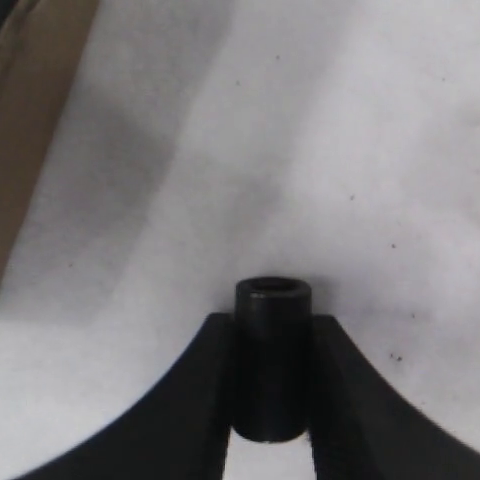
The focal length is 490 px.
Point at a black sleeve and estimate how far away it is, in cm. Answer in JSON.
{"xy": [272, 371], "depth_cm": 10.5}
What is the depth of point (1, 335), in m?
0.124
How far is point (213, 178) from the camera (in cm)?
12.0
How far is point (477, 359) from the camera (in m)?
0.126
